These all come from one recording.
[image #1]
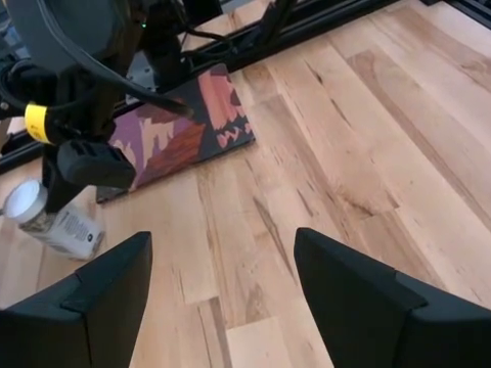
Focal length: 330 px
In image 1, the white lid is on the left.
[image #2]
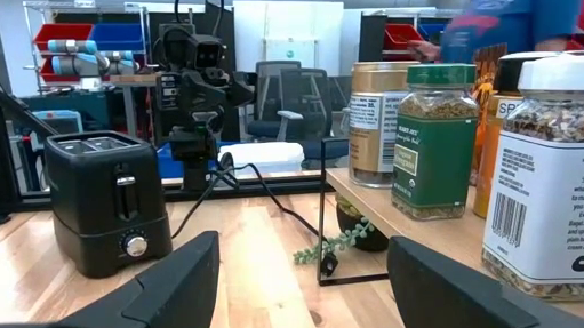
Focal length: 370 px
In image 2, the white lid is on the right.
